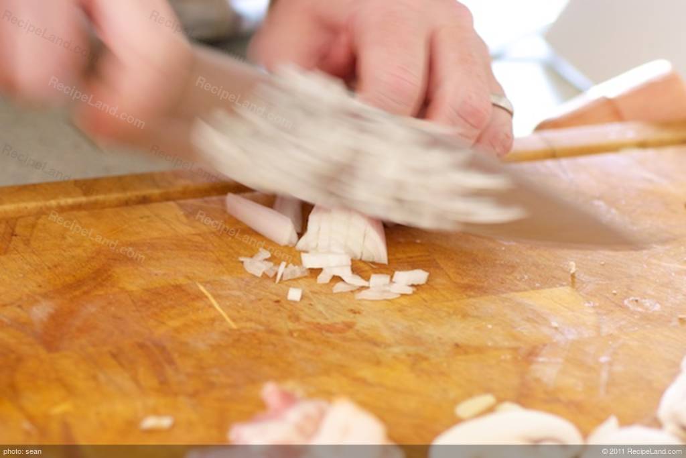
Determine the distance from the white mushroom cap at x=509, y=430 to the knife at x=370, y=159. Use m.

roughly 0.121m

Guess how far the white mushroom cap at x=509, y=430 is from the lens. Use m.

roughly 0.446m

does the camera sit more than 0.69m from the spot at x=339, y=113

no

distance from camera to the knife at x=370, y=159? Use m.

roughly 0.513m

